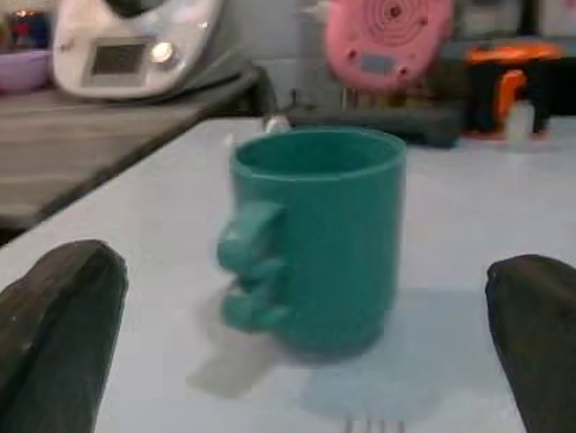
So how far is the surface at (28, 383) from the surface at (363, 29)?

57 cm

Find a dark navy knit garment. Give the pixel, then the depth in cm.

not in this picture

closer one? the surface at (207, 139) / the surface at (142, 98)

the surface at (207, 139)

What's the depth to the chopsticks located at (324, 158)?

no chopsticks visible

